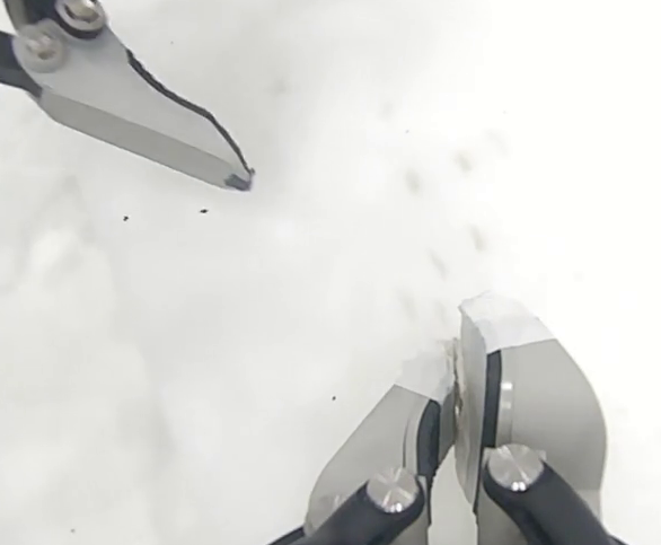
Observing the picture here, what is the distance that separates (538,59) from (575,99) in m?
0.027

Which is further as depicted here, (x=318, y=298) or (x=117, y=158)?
(x=117, y=158)

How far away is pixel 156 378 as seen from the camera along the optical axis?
0.638ft

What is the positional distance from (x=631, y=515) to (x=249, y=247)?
0.520 feet

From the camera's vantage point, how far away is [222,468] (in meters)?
0.173

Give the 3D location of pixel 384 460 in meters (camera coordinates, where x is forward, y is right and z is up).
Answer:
(0.094, 0.010, -0.034)

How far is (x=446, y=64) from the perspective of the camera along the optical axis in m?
0.234

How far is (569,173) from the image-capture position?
19.8 centimetres

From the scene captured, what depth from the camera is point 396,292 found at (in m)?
0.188

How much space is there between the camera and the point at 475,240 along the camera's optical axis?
191 mm

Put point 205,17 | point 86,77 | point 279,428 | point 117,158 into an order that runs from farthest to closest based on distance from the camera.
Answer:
point 205,17, point 117,158, point 279,428, point 86,77

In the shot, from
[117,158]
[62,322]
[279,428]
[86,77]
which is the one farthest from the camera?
[117,158]

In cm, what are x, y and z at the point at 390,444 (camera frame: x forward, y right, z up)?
(9.7, 1.2, -3.2)

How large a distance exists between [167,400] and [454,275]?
0.107 m

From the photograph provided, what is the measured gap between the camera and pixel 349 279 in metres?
0.194

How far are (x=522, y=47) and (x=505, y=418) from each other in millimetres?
194

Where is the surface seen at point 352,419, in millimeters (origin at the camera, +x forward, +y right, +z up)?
(170, 8, -47)

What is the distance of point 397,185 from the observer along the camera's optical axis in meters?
0.209

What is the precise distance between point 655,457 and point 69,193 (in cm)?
24.5

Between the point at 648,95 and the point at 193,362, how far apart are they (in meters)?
0.206

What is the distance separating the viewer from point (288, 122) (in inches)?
9.30

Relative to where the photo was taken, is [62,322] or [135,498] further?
[62,322]

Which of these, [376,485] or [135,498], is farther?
[135,498]
